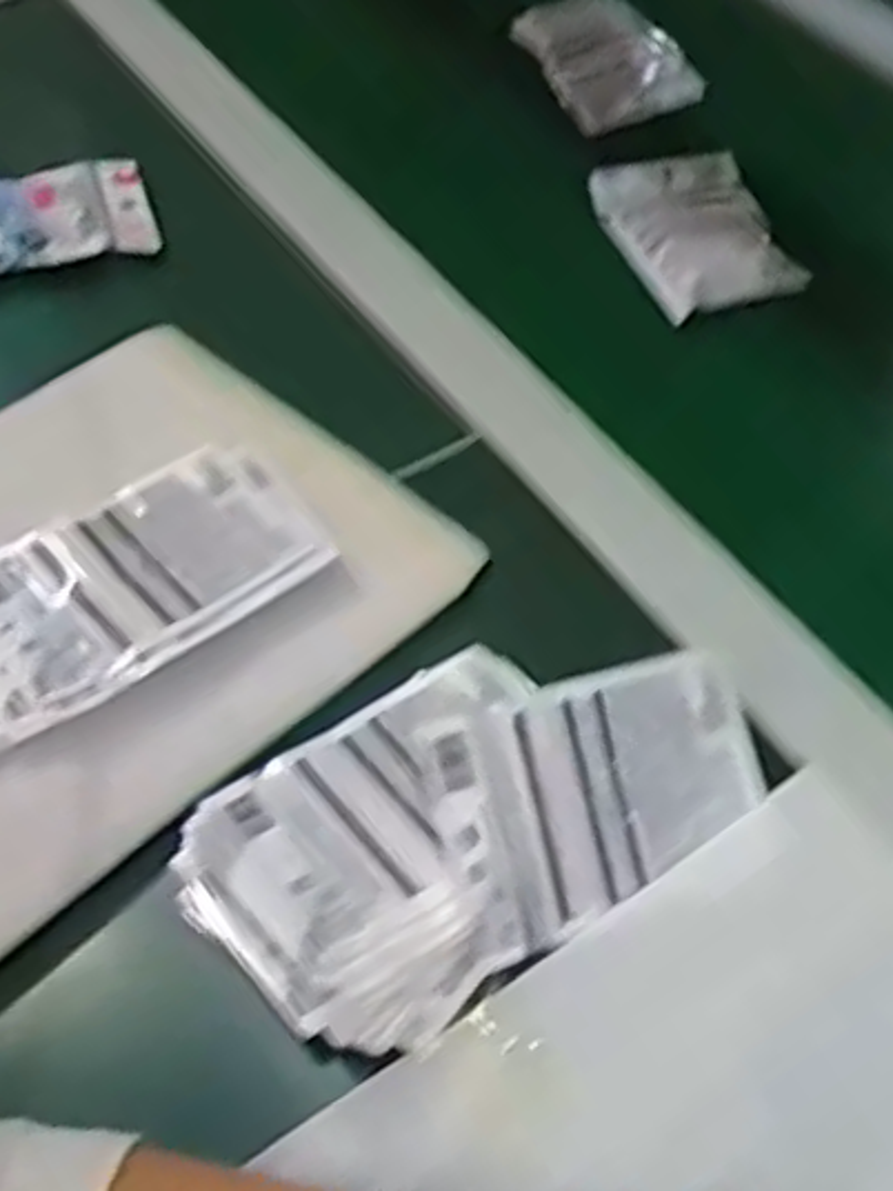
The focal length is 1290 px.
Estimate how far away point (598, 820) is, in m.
0.516
